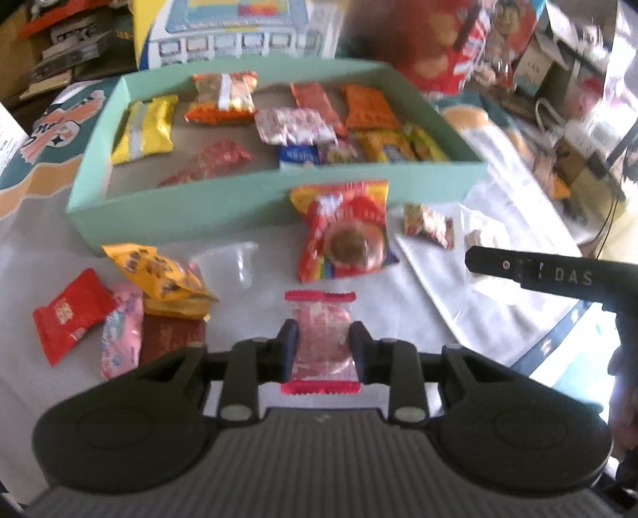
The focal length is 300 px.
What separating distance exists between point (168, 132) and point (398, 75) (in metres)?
0.311

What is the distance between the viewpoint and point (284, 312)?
0.201 metres

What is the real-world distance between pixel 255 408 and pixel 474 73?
0.871 meters

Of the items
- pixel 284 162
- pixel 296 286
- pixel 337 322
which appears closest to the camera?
pixel 337 322

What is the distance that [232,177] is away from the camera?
0.184 m

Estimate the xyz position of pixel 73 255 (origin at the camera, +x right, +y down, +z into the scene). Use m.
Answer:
(-0.209, 0.000, 0.185)

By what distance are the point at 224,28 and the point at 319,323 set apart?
0.406 m

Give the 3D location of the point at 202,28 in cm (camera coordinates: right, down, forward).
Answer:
(-16.3, -31.1, 29.2)

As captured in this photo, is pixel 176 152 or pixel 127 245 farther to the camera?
pixel 176 152

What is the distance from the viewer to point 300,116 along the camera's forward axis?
0.931 feet

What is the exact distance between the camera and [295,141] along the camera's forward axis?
0.884ft

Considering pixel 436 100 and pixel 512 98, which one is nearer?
pixel 436 100

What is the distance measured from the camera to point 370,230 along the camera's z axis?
221mm

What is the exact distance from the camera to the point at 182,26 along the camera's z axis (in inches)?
10.92

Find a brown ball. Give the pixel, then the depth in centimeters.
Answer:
(347, 235), 21.6 centimeters

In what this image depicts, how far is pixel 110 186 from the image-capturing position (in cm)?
22.8

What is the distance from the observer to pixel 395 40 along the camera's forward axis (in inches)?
16.30

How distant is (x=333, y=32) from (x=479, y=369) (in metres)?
0.461
